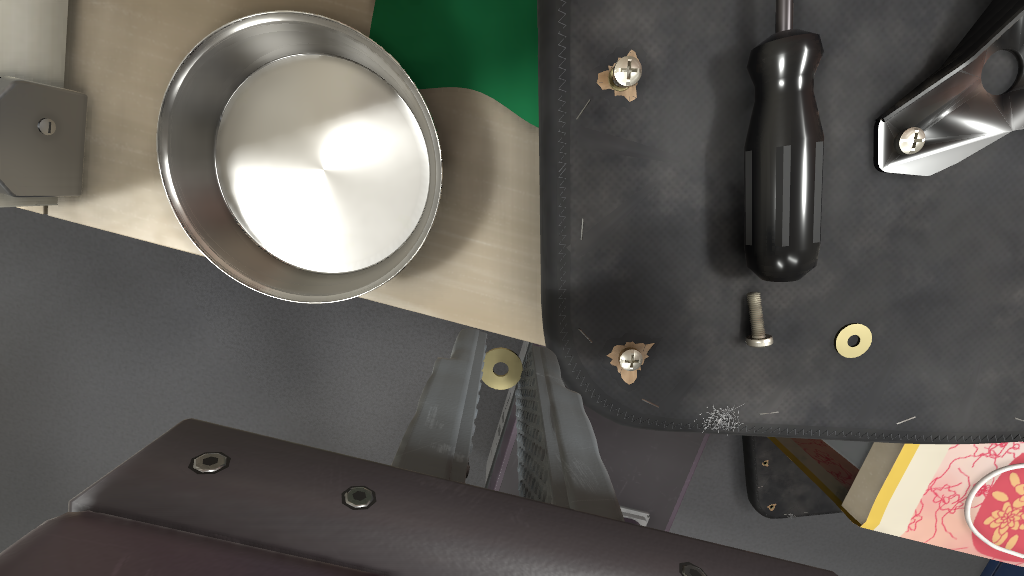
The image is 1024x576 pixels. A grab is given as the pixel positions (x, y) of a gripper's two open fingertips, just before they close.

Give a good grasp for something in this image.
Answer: [[728, 318], [784, 322]]

